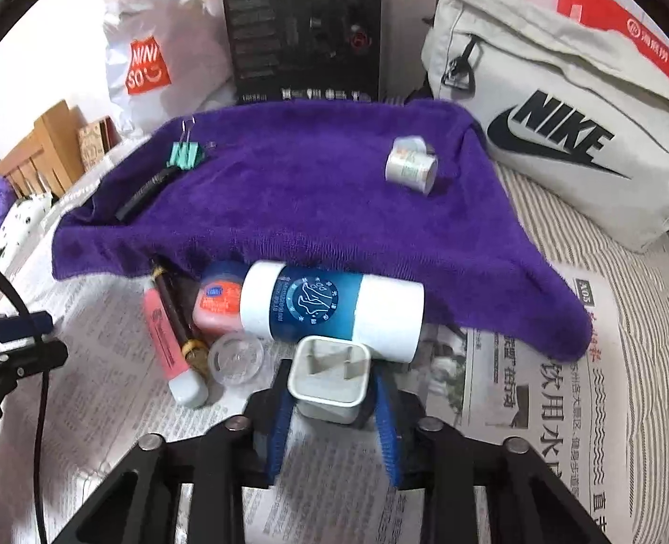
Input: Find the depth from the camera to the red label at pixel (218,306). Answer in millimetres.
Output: It's 128 mm away.
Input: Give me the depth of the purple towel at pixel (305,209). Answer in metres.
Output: I'd estimate 0.194 m.
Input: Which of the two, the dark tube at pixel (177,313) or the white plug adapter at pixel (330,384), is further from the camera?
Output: That's the dark tube.
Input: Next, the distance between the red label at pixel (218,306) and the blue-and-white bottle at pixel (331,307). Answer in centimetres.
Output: That's roughly 5.7 cm.
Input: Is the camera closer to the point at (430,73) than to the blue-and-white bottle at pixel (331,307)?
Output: no
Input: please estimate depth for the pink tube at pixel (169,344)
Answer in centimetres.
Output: 12.4 cm or so.
